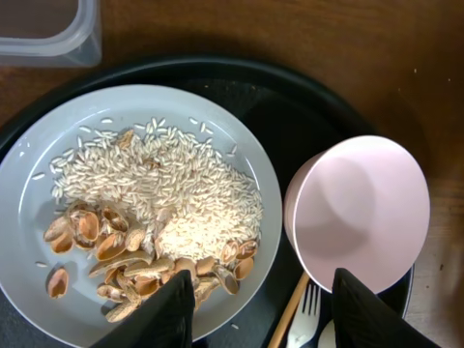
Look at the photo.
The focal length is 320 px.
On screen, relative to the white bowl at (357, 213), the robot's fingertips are lower.
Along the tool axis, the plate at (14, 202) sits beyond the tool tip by 3.6 inches.
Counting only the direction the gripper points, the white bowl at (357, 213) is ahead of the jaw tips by 6.6 inches.
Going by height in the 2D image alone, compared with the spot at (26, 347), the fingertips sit higher.
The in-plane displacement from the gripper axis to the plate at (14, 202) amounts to 6.1 inches left and 1.1 inches down.
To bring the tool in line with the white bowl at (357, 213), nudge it right.
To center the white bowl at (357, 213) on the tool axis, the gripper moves 3.3 inches right and 3.3 inches down.
